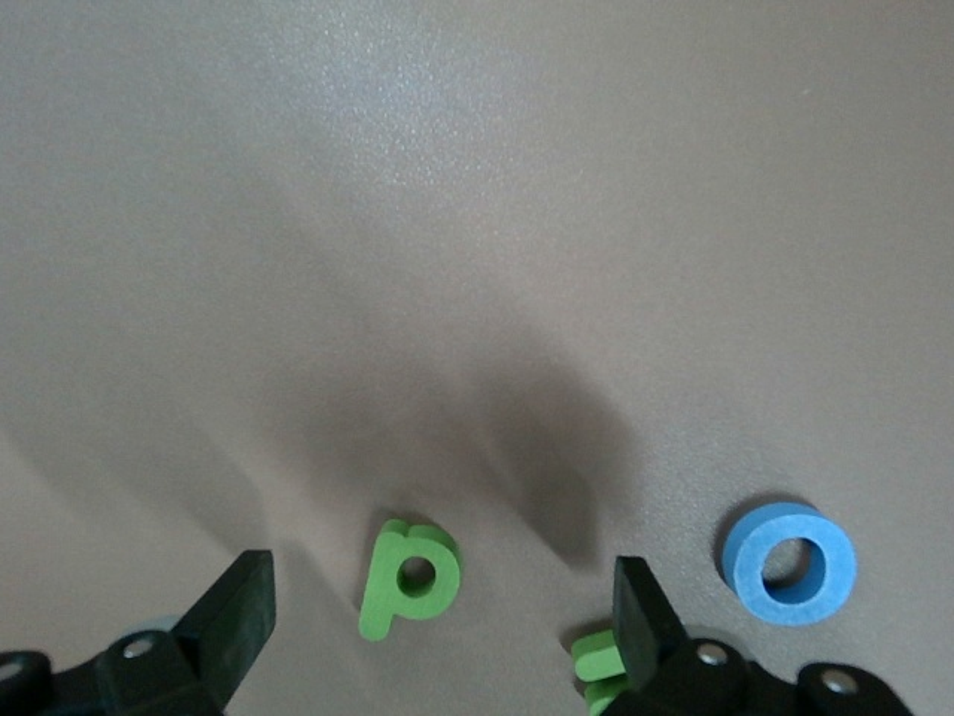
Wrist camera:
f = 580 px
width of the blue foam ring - 3.4 centimetres
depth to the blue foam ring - 15.3 centimetres
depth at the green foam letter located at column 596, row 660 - 15.7 centimetres
